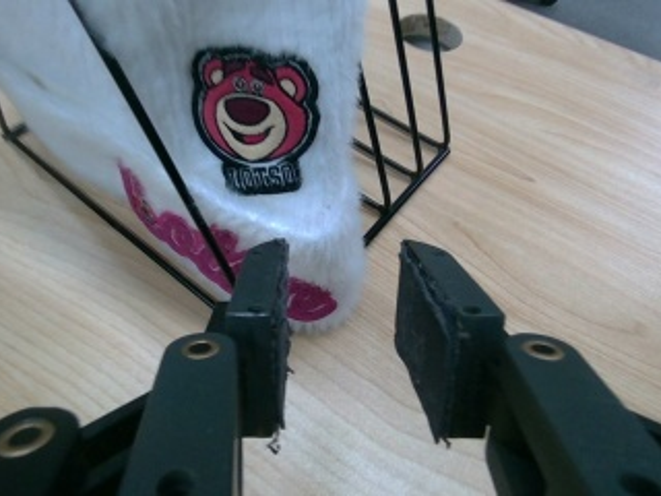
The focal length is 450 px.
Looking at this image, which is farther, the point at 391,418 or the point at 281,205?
the point at 391,418

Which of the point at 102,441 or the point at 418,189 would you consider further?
the point at 418,189

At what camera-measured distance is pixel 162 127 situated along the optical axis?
131 millimetres

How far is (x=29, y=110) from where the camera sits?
0.610 feet

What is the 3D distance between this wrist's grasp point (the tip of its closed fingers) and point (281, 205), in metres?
0.039

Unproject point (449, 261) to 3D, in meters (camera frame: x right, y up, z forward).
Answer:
(0.025, -0.003, 0.096)

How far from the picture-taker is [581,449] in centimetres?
5.2

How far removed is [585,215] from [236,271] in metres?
0.195

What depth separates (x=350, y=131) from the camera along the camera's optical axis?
13.0 centimetres

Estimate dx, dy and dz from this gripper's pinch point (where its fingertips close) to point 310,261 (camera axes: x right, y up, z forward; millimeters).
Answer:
(-9, 2, 39)

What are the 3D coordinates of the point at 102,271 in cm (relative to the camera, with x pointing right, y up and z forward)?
(-10.4, -1.1, 19.8)

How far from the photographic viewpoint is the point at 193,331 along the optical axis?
0.615 feet

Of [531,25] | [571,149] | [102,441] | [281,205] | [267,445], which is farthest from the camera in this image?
[531,25]

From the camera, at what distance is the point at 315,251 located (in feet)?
0.488

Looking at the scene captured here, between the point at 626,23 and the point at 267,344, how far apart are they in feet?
6.430

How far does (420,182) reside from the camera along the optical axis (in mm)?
247

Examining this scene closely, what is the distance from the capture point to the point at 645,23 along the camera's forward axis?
62.12 inches

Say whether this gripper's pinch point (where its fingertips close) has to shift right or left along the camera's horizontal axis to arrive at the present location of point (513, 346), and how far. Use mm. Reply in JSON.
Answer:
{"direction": "right", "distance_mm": 26}

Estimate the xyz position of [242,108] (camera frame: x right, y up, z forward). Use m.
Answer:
(-0.025, 0.039, 0.125)

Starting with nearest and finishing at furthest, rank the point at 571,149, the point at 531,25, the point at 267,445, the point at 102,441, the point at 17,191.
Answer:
the point at 102,441, the point at 267,445, the point at 17,191, the point at 571,149, the point at 531,25

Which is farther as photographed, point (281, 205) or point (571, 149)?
point (571, 149)

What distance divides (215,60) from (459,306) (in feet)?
0.293

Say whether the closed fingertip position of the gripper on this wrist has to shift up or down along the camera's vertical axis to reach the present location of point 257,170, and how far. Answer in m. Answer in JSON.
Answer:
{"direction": "up", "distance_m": 0.030}

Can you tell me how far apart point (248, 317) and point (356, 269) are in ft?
0.318

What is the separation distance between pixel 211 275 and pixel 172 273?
0.029m

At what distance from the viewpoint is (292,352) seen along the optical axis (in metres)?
0.188

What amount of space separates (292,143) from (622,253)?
19.7 centimetres
